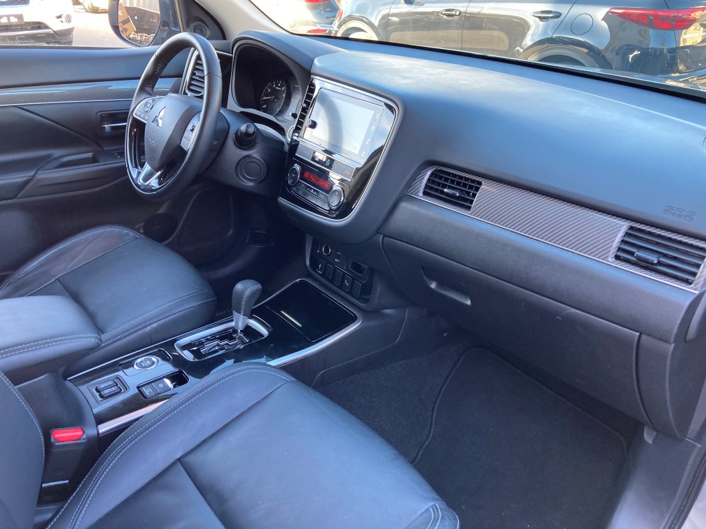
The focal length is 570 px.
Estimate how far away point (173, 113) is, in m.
1.195
